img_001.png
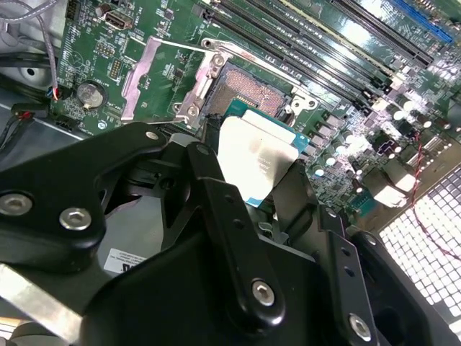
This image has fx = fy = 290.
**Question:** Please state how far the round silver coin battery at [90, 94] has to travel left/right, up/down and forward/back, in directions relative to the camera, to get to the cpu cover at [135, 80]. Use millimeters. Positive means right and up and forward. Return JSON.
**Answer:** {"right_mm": 37, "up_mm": 10, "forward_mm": -3}

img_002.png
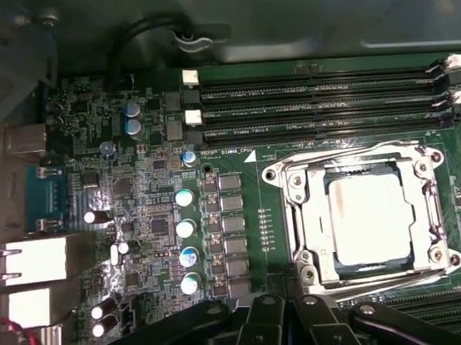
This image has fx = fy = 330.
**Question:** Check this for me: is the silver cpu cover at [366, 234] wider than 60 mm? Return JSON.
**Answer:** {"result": true}

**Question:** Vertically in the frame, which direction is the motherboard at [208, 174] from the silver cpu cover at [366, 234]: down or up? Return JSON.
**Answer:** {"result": "up"}

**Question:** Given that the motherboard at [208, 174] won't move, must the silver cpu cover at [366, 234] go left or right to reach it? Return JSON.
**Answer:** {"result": "left"}

